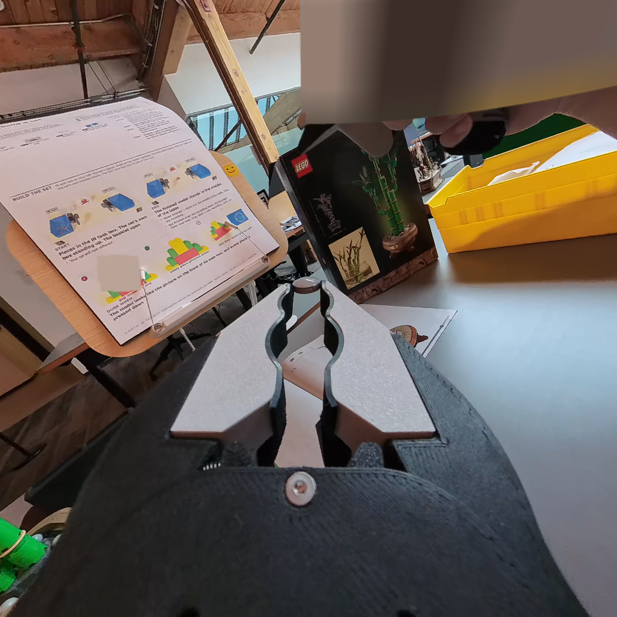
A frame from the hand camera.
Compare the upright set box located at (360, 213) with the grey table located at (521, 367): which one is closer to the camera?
The grey table is in front.

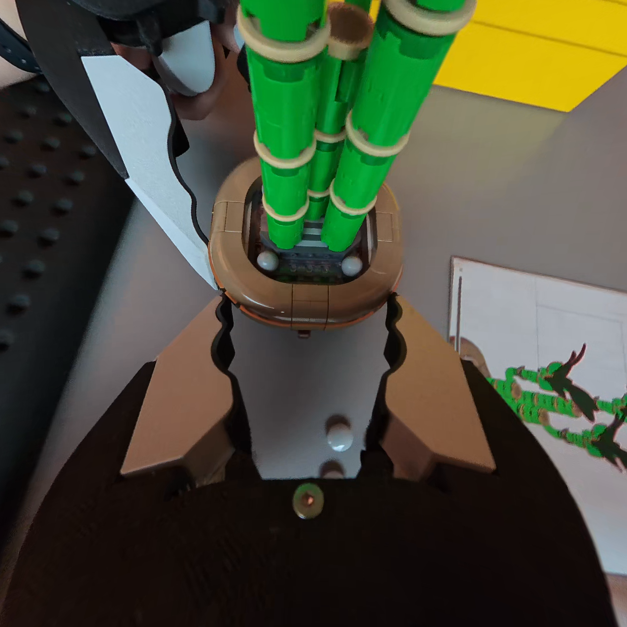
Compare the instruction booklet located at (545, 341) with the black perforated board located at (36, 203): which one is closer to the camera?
The black perforated board is in front.

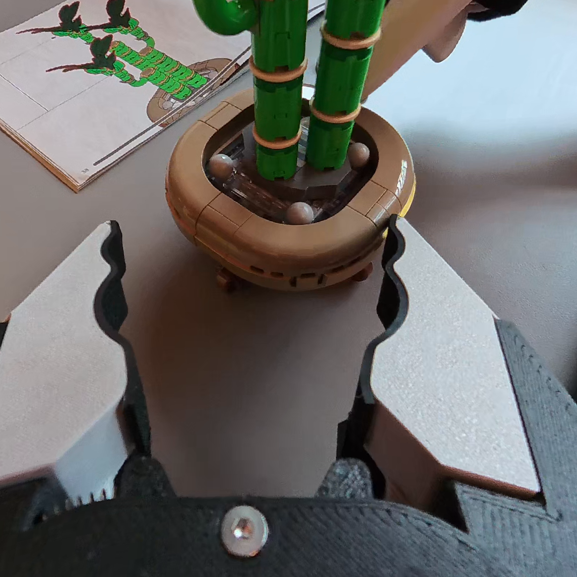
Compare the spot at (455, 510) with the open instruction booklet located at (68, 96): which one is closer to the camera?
The spot at (455, 510) is in front.

